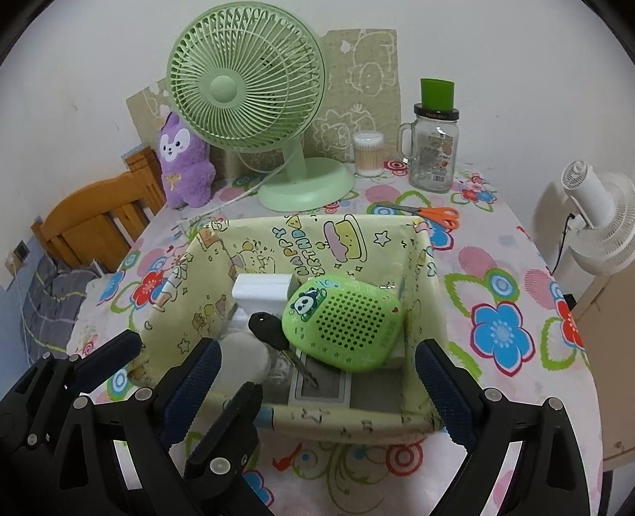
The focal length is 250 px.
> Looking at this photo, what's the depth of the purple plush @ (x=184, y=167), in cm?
Looks like 42.4 centimeters.
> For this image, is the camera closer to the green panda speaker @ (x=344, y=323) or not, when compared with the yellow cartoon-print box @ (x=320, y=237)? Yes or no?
yes
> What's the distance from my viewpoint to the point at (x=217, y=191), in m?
Around 0.508 meters.
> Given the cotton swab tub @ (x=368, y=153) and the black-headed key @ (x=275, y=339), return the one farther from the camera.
That would be the cotton swab tub.
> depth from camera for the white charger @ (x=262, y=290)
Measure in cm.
Roughly 21.7 centimeters from the viewpoint.
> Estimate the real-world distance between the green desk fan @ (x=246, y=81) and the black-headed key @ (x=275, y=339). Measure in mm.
Best guess: 264 millimeters.
